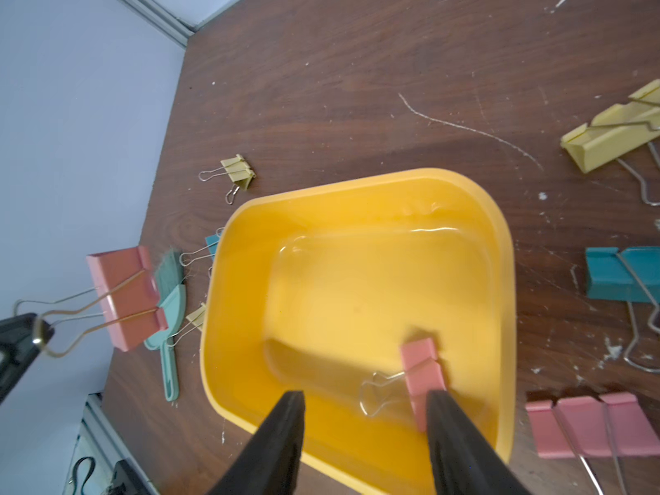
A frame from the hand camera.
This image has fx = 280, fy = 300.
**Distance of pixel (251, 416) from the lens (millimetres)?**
207 mm

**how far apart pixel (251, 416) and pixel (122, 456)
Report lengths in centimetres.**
42.7 cm

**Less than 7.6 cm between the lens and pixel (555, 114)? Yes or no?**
no

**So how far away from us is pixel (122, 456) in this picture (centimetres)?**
46.8 cm

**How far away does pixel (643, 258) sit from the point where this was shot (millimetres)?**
134 mm

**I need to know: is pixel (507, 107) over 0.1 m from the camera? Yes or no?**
yes

